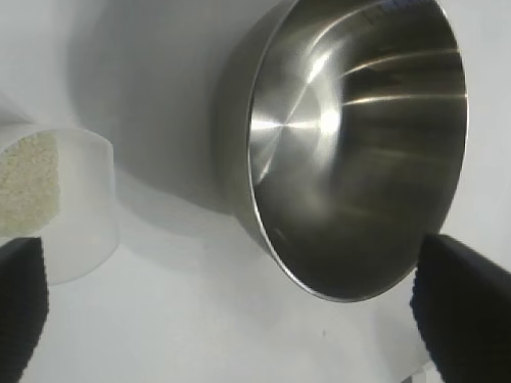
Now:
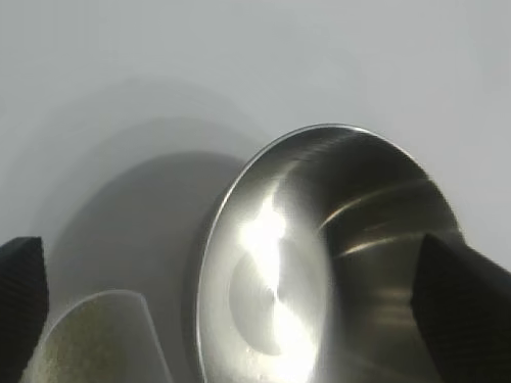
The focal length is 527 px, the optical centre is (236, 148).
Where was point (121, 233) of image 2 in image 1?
[94, 75]
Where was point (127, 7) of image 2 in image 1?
out of view
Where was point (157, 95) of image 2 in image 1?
out of view
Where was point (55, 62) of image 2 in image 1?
out of view
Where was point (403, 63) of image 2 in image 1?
hidden
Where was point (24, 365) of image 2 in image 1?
on the gripper
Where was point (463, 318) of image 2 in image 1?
on the gripper
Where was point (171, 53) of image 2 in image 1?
out of view
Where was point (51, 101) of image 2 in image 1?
out of view
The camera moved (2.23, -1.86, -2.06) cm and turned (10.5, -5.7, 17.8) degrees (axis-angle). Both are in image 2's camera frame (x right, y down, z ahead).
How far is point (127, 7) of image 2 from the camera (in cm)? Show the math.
In image 1: out of view, so can't triangulate
Depth by eye: about 39.7 cm
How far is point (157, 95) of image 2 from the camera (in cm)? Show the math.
In image 1: out of view, so can't triangulate
Depth by eye: about 39.5 cm
